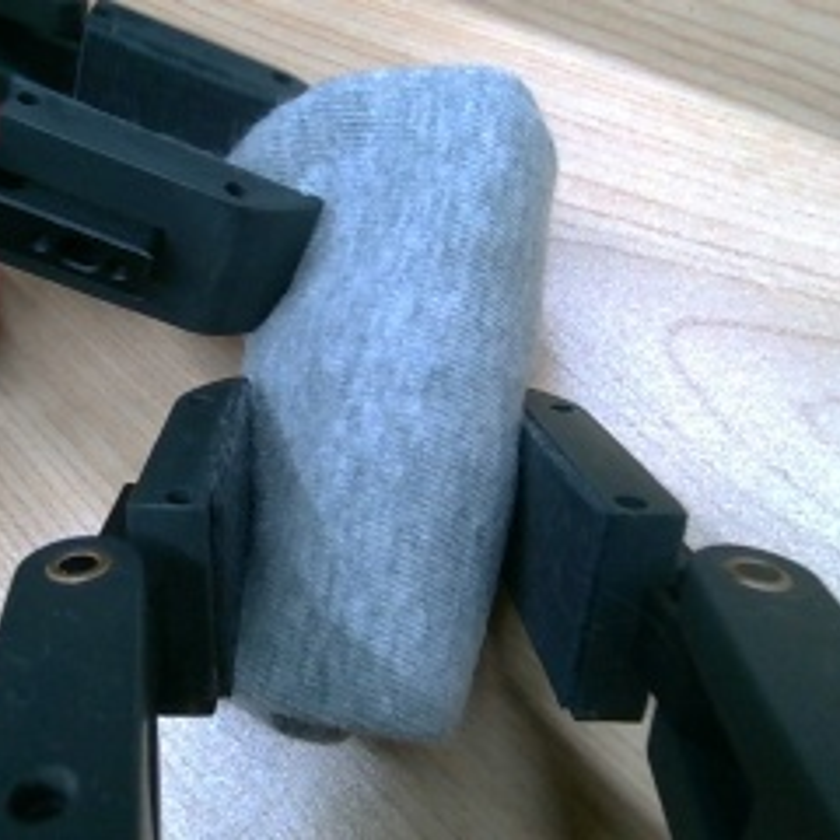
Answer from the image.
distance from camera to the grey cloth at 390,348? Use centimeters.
8.0

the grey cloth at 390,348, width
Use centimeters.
2.9

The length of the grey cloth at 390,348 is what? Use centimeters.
7.1

